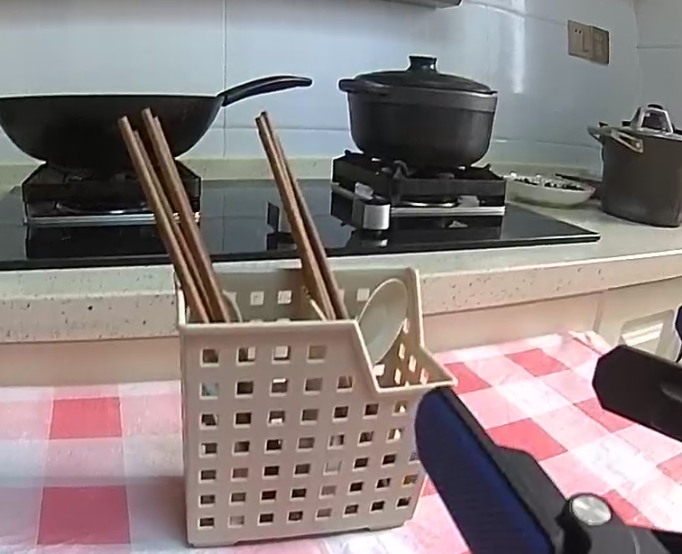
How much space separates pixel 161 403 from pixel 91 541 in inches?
6.63

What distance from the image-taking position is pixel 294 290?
0.342m

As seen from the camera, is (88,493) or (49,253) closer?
(88,493)

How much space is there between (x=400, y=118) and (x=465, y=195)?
14.9 centimetres

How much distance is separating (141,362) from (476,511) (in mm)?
412

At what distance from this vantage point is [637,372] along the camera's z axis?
0.140 metres

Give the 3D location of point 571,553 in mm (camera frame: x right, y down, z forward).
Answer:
(40, 43, 77)

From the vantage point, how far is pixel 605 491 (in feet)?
1.227

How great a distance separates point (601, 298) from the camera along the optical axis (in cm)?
69.7

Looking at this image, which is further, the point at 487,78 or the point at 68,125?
the point at 487,78

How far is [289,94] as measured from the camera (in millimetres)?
1041

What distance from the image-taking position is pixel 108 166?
2.024 ft

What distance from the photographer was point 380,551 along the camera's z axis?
31.3cm

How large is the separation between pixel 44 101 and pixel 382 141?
46.2 cm

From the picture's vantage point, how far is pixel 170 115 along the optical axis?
592mm

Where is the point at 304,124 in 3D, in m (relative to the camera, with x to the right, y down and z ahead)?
(-0.066, -0.298, 1.075)

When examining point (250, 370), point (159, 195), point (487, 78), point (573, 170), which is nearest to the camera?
point (250, 370)

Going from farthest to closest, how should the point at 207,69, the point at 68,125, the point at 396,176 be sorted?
1. the point at 207,69
2. the point at 396,176
3. the point at 68,125

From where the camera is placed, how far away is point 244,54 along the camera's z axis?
980 mm

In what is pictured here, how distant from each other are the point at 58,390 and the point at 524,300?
1.584ft

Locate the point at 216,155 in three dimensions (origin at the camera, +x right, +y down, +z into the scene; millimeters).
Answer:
(-232, -230, 1018)

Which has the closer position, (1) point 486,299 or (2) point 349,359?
(2) point 349,359

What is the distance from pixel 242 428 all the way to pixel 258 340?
0.050 m
